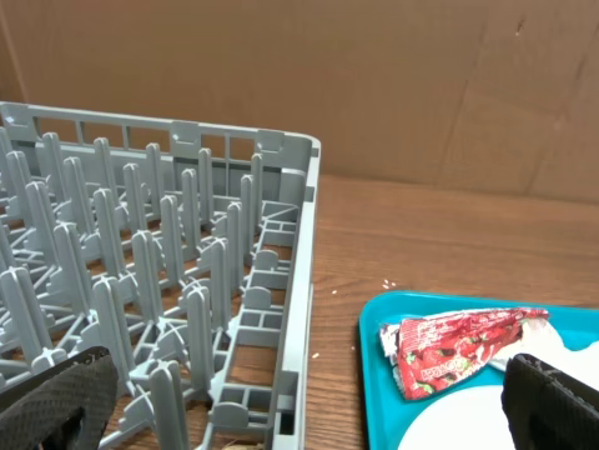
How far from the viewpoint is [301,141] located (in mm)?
440

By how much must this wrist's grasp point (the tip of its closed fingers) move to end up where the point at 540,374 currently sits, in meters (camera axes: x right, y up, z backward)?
(0.047, 0.004, 0.015)

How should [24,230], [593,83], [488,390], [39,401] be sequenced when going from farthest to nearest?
1. [593,83]
2. [24,230]
3. [488,390]
4. [39,401]

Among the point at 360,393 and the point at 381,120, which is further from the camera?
the point at 381,120

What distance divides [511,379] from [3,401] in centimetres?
10.0

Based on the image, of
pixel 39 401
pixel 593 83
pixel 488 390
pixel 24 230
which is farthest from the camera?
pixel 593 83

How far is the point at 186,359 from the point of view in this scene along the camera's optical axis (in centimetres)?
28.4

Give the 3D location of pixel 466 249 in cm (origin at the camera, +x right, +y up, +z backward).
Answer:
(19.4, -2.8, -46.4)

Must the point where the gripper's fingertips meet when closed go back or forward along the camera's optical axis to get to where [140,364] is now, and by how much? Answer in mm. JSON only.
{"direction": "forward", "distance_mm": 180}

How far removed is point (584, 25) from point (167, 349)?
0.590 m

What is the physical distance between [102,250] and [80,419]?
0.904 feet

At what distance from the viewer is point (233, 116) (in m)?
0.587

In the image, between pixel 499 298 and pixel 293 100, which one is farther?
pixel 293 100

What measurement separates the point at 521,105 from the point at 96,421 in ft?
1.992

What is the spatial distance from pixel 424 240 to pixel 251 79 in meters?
0.316

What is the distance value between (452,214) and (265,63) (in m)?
0.322

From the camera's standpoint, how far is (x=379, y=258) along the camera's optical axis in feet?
1.423

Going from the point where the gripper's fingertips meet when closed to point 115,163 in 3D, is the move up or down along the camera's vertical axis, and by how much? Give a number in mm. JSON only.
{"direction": "up", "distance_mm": 101}

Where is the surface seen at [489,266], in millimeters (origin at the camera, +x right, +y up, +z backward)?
(209, -46, -436)

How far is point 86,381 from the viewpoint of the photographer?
84mm

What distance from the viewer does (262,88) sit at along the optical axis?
561 millimetres

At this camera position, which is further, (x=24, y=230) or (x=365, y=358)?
(x=24, y=230)

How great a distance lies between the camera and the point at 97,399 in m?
0.089

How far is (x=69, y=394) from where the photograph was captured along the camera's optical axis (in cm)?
7.8

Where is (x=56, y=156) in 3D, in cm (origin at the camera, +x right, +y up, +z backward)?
(-22.9, 6.4, -38.8)

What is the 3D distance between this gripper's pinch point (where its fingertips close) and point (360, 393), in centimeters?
21.1

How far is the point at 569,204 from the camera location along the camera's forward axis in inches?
23.53
